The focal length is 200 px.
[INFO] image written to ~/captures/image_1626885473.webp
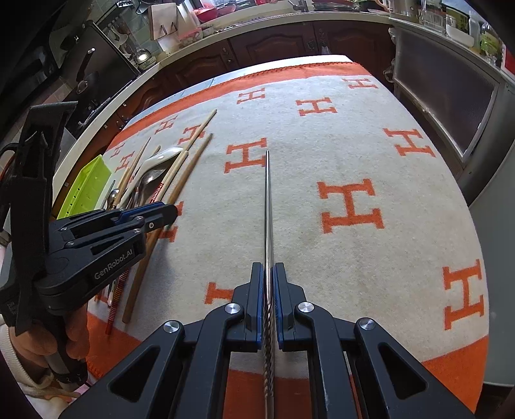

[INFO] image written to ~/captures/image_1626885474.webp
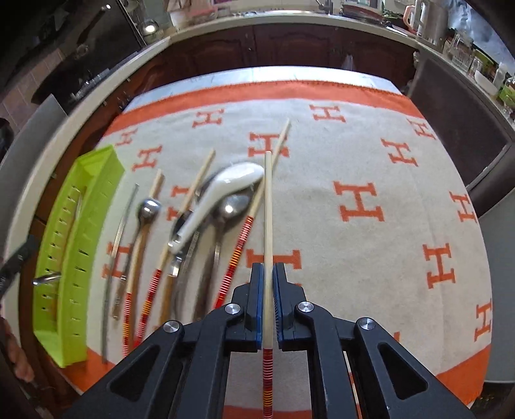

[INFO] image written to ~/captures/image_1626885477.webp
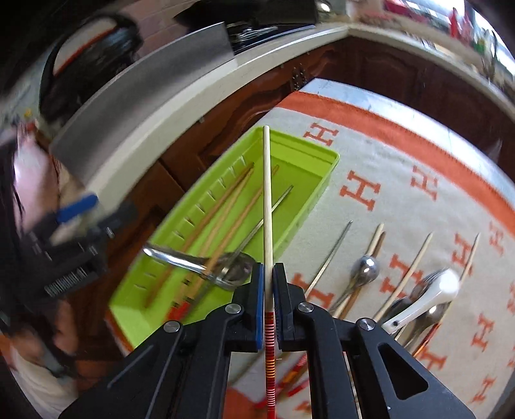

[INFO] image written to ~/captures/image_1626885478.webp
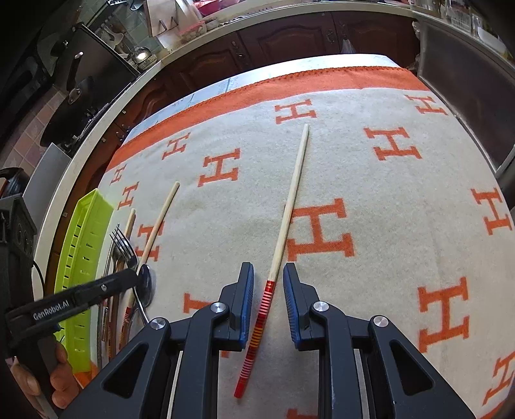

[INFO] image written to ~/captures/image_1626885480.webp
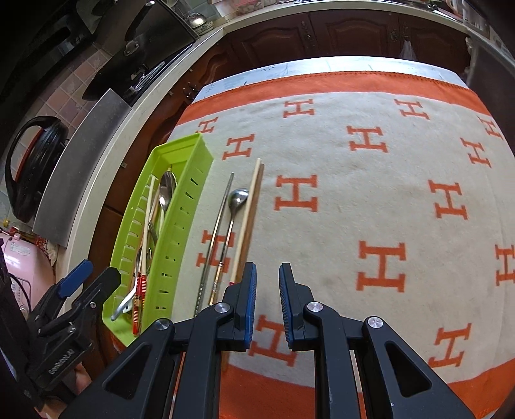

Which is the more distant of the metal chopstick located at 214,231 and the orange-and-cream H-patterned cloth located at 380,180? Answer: the metal chopstick
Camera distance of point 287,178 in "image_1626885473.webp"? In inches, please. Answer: about 6.6 in
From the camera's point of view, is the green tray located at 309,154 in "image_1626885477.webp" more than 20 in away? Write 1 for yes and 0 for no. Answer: 0
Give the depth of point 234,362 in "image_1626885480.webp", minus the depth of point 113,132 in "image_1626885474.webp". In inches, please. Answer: -5.4 in
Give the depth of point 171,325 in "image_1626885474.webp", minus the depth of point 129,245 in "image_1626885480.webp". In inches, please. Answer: -7.5 in
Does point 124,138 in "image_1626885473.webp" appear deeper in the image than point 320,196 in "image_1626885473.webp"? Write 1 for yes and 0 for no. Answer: 1
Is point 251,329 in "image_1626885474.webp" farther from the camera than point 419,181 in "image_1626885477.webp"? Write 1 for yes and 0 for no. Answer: 0
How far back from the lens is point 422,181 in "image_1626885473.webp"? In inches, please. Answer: about 5.1 in
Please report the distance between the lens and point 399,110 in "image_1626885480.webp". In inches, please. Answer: about 7.9 in
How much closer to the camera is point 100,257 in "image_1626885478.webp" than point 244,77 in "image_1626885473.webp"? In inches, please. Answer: 4.2 in
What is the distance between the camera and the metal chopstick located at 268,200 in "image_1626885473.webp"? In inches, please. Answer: about 6.3 in
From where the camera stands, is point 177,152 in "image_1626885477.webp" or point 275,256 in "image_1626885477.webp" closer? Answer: point 275,256 in "image_1626885477.webp"
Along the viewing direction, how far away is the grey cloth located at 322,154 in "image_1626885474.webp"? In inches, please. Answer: about 8.3 in
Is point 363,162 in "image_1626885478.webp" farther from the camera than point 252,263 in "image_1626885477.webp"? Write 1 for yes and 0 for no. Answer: 0
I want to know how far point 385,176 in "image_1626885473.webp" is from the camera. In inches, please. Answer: about 5.6 in
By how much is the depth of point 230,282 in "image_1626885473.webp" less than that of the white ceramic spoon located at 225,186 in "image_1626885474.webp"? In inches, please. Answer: 1.5 in
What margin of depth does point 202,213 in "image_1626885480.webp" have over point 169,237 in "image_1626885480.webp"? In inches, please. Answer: about 1.5 in
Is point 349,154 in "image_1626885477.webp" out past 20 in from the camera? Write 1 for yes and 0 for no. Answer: 0
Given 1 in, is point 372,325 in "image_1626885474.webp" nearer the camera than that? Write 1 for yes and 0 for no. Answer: 0
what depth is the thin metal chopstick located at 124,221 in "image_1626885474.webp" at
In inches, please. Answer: about 7.7 in
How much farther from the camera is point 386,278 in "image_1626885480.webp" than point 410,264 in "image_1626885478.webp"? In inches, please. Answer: 1.7 in
